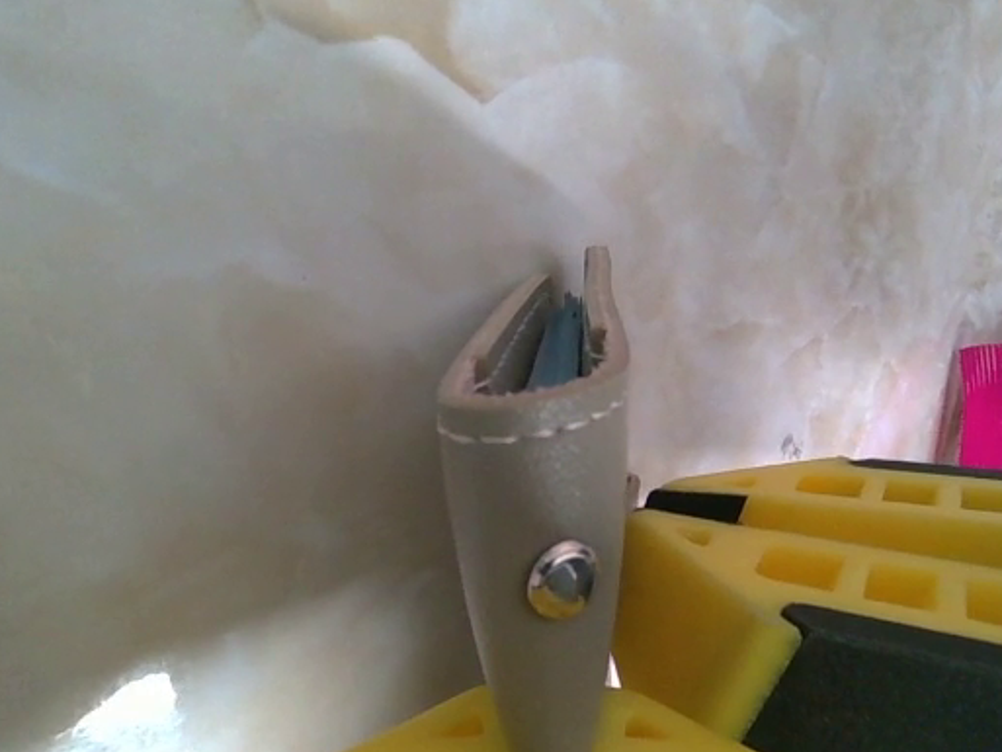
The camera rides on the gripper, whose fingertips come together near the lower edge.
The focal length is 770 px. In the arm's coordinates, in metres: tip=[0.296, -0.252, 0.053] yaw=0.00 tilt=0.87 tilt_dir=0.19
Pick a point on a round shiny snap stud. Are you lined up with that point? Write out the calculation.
Round shiny snap stud: pixel (563, 577)
Going straight down, the gripper lands at: (364, 624)
Offset right in the image ≈ -0.017 m, after correcting for the viewing angle (in raw pixels, the point is right of the landing spot)
Offset up in the image ≈ 0.033 m
Image right, in the arm's axes = (cos(yaw), sin(yaw)) = (cos(0.00), sin(0.00)) = (1.000, 0.000)
Image up, in the arm's axes = (-sin(yaw), cos(yaw)) = (0.000, 1.000)
Move = offset right × image right + offset up × image up = -0.017 × (1.000, 0.000) + 0.033 × (0.000, 1.000) = (-0.017, 0.033) m
New position = tip + move = (0.296, -0.252) + (-0.017, 0.033) = (0.279, -0.219) m
Distance to move = √((-0.017)² + 0.033²) = 0.037 m
Lined up (within 0.02 m)? 0.037 ≥ 0.02, so no
